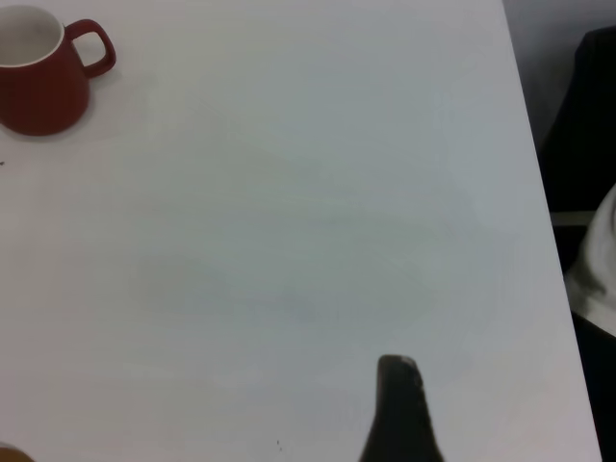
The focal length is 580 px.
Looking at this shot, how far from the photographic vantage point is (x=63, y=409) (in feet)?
1.447

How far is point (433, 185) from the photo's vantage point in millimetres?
573

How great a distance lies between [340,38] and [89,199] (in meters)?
0.329

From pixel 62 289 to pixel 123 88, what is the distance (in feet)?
0.742

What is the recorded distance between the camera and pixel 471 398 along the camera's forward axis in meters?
0.471

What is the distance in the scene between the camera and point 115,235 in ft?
1.695

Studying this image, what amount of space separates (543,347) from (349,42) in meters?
0.384

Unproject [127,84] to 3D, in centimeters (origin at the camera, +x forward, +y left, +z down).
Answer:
(60.4, 17.9, -15.6)

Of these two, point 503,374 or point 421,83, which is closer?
point 503,374

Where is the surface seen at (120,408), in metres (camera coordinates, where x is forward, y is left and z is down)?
(0.444, 0.137, 0.130)

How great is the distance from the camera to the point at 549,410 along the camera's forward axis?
1.546ft

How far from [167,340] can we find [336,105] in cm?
29.9

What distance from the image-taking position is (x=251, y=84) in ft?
2.032

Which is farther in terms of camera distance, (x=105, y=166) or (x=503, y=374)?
(x=105, y=166)

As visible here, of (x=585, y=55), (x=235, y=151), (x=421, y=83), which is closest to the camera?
(x=235, y=151)

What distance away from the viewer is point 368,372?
474mm

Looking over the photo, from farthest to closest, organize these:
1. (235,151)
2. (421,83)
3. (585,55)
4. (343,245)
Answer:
1. (585,55)
2. (421,83)
3. (235,151)
4. (343,245)

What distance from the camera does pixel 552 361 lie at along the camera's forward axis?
0.492 m

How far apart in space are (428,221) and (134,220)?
0.270 meters

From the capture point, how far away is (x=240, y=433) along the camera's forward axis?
44.3 centimetres

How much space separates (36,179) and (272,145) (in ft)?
0.724

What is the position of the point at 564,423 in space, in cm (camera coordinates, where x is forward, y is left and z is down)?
(46.7, -20.7, 14.8)

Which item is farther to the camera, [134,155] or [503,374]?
[134,155]
